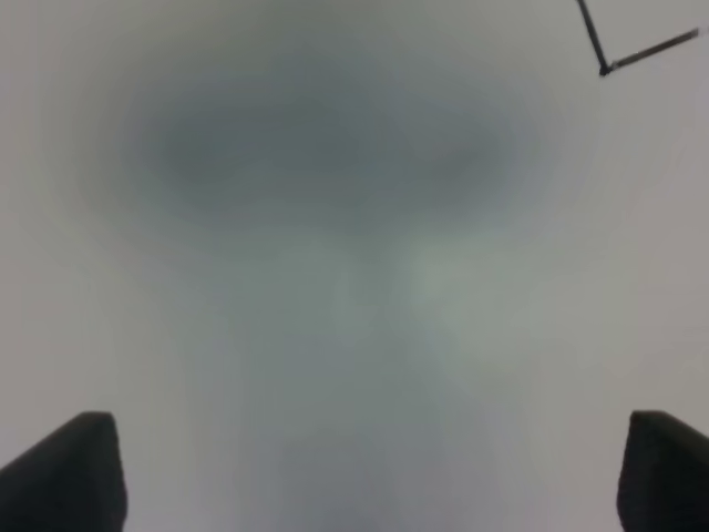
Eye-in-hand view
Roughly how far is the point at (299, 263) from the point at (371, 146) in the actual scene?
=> Straight line: 0.053 metres.
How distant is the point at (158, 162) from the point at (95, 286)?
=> Just about 0.057 metres.
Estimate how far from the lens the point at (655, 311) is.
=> Maybe 0.265 metres.
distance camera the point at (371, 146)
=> That's 0.252 metres.
